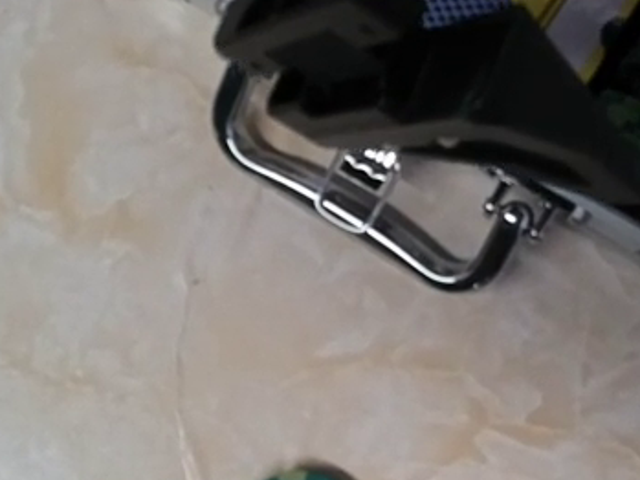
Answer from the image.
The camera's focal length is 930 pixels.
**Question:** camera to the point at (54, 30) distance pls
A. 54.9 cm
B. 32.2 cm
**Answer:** B. 32.2 cm

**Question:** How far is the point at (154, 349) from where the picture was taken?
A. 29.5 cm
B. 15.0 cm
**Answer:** A. 29.5 cm

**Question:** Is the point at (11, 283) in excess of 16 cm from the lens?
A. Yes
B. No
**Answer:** A. Yes

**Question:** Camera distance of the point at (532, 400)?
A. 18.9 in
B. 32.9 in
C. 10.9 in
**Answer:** C. 10.9 in

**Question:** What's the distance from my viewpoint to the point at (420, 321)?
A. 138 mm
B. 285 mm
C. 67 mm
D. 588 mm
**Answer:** B. 285 mm

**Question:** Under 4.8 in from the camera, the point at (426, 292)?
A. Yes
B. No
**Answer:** B. No

